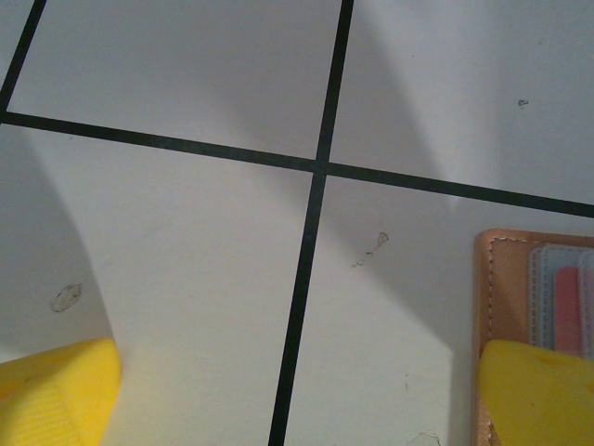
Using the camera on the wrist, should the hand be nudged up or down to point right at the card holder at (502, 250)?
up
is the card holder at (502, 250) left of the jaws
True or false?
false
